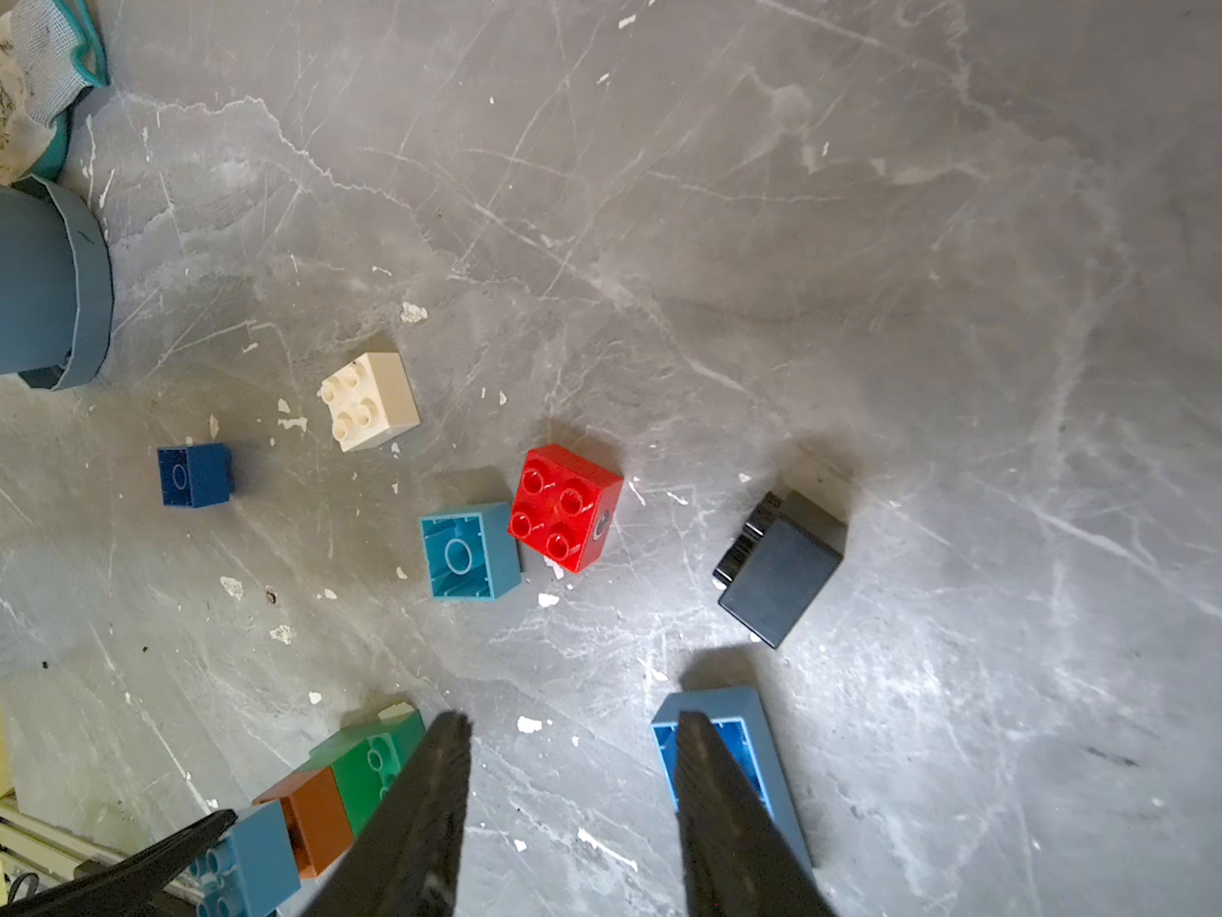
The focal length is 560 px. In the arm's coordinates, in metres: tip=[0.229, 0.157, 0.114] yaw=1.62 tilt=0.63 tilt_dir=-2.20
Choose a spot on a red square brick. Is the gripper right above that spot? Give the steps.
Red square brick: pixel (564, 506)
Spot straight below the gripper: (721, 560)
Error right in the picture ~ -0.048 m
Error up in the picture ~ 0.016 m
Picture right, in the arm's axes = (cos(yaw), sin(yaw)) = (cos(1.62), sin(1.62)) = (-0.049, 0.999)
Picture up, in the arm's axes = (-sin(yaw), cos(yaw)) = (-0.999, -0.049)
Move = error right * picture right + error up * picture up = -0.048 * (-0.049, 0.999) + 0.016 * (-0.999, -0.049) = (-0.014, -0.049) m
New position = tip + move = (0.229, 0.157) + (-0.014, -0.049) = (0.215, 0.108) m
Distance to move = sqrt((-0.014)**2 + (-0.049)**2) = 0.051 m
Lined up (within 0.02 m)? 0.051 >= 0.02, so no
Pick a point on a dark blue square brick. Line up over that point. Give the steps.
Dark blue square brick: pixel (196, 477)
Spot straight below the gripper: (721, 560)
Error right in the picture ~ -0.276 m
Error up in the picture ~ 0.006 m
Picture right, in the arm's axes = (cos(yaw), sin(yaw)) = (cos(1.62), sin(1.62)) = (-0.049, 0.999)
Picture up, in the arm's axes = (-sin(yaw), cos(yaw)) = (-0.999, -0.049)
Move = error right * picture right + error up * picture up = -0.276 * (-0.049, 0.999) + 0.006 * (-0.999, -0.049) = (0.008, -0.276) m
New position = tip + move = (0.229, 0.157) + (0.008, -0.276) = (0.237, -0.119) m
Distance to move = sqrt(0.008**2 + (-0.276)**2) = 0.276 m
Lined up before moving (within 0.02 m)? 0.276 >= 0.02, so no
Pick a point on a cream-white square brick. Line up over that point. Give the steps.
Cream-white square brick: pixel (370, 402)
Spot straight below the gripper: (721, 560)
Error right in the picture ~ -0.141 m
Error up in the picture ~ 0.047 m
Picture right, in the arm's axes = (cos(yaw), sin(yaw)) = (cos(1.62), sin(1.62)) = (-0.049, 0.999)
Picture up, in the arm's axes = (-sin(yaw), cos(yaw)) = (-0.999, -0.049)
Move = error right * picture right + error up * picture up = -0.141 * (-0.049, 0.999) + 0.047 * (-0.999, -0.049) = (-0.040, -0.143) m
New position = tip + move = (0.229, 0.157) + (-0.040, -0.143) = (0.189, 0.014) m
Distance to move = sqrt((-0.040)**2 + (-0.143)**2) = 0.148 m
Lined up before moving (within 0.02 m)? 0.148 >= 0.02, so no
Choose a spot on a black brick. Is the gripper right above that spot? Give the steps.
Black brick: pixel (784, 567)
Spot straight below the gripper: (721, 560)
Error right in the picture ~ 0.025 m
Error up in the picture ~ 0.011 m
Picture right, in the arm's axes = (cos(yaw), sin(yaw)) = (cos(1.62), sin(1.62)) = (-0.049, 0.999)
Picture up, in the arm's axes = (-sin(yaw), cos(yaw)) = (-0.999, -0.049)
Move = error right * picture right + error up * picture up = 0.025 * (-0.049, 0.999) + 0.011 * (-0.999, -0.049) = (-0.012, 0.024) m
New position = tip + move = (0.229, 0.157) + (-0.012, 0.024) = (0.217, 0.181) m
Distance to move = sqrt((-0.012)**2 + 0.024**2) = 0.027 m
Lined up (within 0.02 m)? 0.027 >= 0.02, so no
